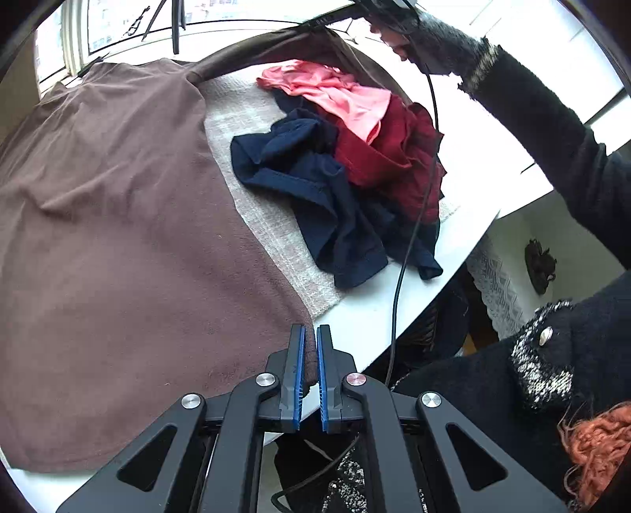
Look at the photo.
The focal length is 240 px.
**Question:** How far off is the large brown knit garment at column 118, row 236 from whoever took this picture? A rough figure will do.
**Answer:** 16 cm

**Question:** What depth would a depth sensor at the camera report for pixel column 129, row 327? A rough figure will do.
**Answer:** 15 cm

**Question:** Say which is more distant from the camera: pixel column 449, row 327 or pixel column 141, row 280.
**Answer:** pixel column 449, row 327

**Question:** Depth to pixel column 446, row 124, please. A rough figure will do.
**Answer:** 50 cm

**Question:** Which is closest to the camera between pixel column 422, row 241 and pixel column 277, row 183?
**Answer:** pixel column 277, row 183

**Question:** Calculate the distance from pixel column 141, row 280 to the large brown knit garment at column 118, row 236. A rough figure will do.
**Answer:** 5 cm

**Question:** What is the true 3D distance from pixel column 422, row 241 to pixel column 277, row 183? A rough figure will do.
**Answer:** 18 cm

